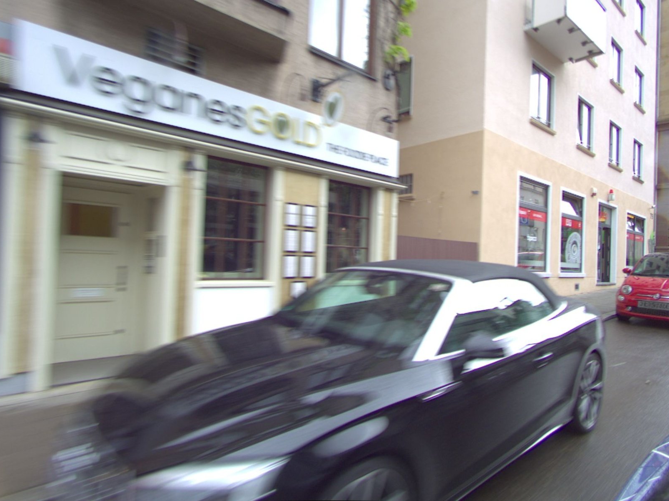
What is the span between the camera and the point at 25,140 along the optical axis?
12.6 feet

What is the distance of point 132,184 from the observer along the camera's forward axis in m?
5.30

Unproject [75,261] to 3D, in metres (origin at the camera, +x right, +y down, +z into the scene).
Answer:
(-3.13, 0.12, 4.99)

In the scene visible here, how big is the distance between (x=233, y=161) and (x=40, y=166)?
2.15 m

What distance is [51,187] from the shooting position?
4045 millimetres

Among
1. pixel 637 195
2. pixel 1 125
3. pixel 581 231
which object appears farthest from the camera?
pixel 637 195

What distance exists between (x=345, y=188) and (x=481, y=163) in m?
3.52

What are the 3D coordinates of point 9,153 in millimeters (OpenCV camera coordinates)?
(-2967, -857, 3762)

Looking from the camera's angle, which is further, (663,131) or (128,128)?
(663,131)

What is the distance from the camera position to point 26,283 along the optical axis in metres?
3.92

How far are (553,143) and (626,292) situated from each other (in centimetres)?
481

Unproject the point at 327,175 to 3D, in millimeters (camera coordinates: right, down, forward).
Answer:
(-113, -1093, 6240)

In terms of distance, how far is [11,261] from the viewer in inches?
151

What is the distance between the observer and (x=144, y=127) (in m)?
4.46

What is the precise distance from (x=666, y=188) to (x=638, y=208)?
257 inches

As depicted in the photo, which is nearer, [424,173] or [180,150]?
[180,150]

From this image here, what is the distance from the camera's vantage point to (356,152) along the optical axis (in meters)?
6.68

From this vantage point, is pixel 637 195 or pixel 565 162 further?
pixel 637 195

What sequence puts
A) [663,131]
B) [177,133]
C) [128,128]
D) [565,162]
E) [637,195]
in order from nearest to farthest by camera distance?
[128,128] → [177,133] → [565,162] → [637,195] → [663,131]

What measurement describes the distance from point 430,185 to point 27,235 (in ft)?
28.0

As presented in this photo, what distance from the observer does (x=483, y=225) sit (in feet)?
30.7

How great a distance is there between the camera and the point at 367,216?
7.12 meters

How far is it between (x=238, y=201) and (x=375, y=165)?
8.23 ft
